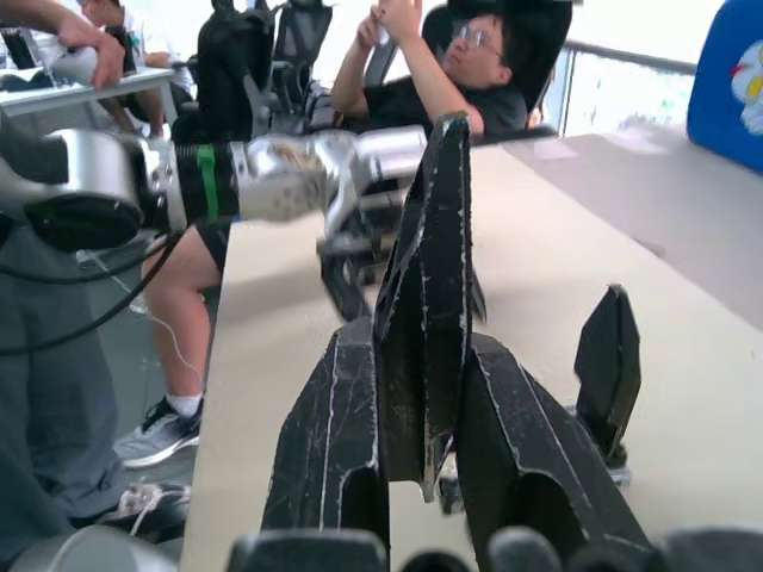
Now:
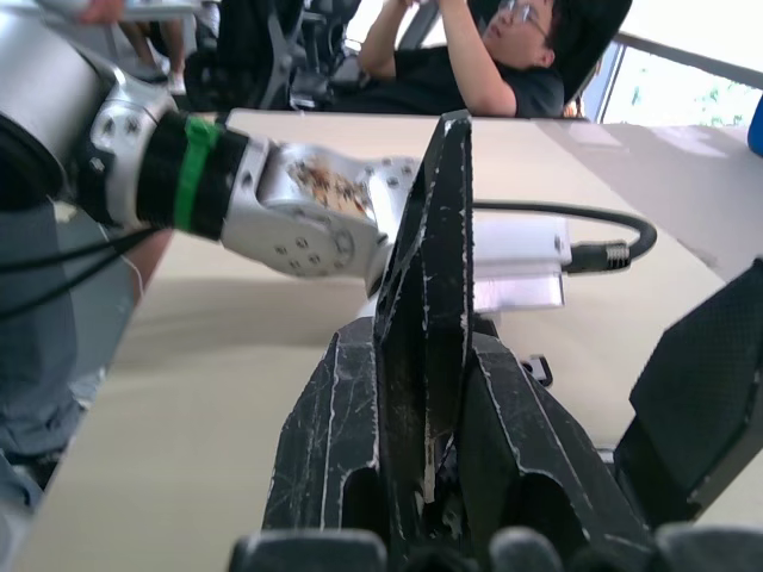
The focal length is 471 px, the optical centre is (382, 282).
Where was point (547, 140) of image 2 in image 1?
[514, 161]
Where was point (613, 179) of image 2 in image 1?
[574, 189]
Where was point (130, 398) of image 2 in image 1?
[222, 434]
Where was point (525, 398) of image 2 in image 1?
on the gripper
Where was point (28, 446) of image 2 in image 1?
[84, 509]
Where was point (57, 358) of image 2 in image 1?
[101, 422]
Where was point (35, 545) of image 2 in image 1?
[188, 543]
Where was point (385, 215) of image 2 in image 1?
hidden
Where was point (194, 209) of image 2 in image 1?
moved
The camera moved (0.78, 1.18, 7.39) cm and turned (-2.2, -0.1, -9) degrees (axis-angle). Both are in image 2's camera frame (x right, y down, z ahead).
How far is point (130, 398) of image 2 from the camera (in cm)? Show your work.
Same point in image 1: (222, 434)
Lens distortion: small
With the camera's turn undone = (222, 434) rotated by (2.2, 0.1, 9) degrees = (204, 388)
Shift in x = 204 - 130 = 74 px
Pixels from centre = 204 - 382 = -178 px
Depth = (focal length * move right - pixels from centre * move ahead) / shift = (471 * 0.78 - (-178) * 7.39) / 74 = (367.38 - (-1315.42)) / 74 = 1682.8 / 74 = 22.7 cm
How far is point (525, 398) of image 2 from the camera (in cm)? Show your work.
Same point in image 1: it moves with the camera, so can't triangulate
Depth by eye: about 6.8 cm
